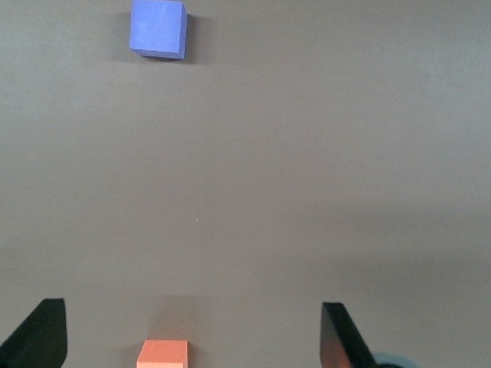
(1) Keeping the camera still, which direction would the blue block near x=159, y=20 have to move to be centred left-to-right in the image? Answer left or right.
Solution: Right.
(2) Which way sideways should the orange block near x=161, y=364 move so that it sits halfway across the photo horizontally?
Solution: Right.
(3) Is the blue block near x=159, y=20 more than 46 mm wide from edge to edge? True or false?
Solution: True.
(4) Which vertical direction in the frame gets the orange block near x=161, y=364 over to the blue block near x=159, y=20?
Solution: Up.
